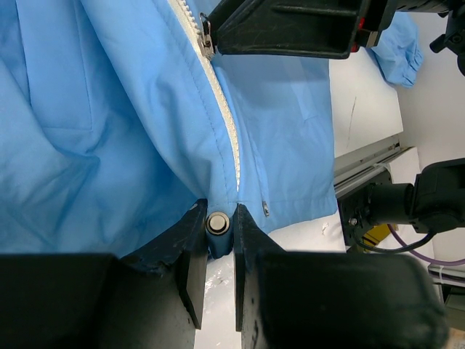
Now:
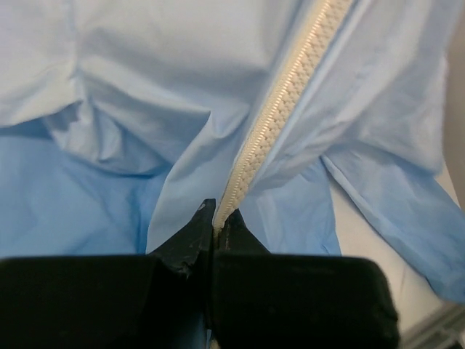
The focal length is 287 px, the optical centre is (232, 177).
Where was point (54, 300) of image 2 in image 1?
on the gripper
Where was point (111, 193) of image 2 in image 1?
out of view
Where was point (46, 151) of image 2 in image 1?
out of view
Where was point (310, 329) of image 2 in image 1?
on the gripper
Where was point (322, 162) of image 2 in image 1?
out of view
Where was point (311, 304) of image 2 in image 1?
on the gripper
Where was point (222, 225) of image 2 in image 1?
on the gripper
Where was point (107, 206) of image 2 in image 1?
out of view
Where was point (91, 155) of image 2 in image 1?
out of view
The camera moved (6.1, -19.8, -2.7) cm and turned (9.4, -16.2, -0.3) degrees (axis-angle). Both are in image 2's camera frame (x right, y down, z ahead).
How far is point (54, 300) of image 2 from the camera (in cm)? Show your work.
In image 1: it moves with the camera, so can't triangulate
Estimated depth ≈ 3.1 cm
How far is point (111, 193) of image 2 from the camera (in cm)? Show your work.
In image 1: out of view, so can't triangulate
Estimated depth ≈ 28.4 cm
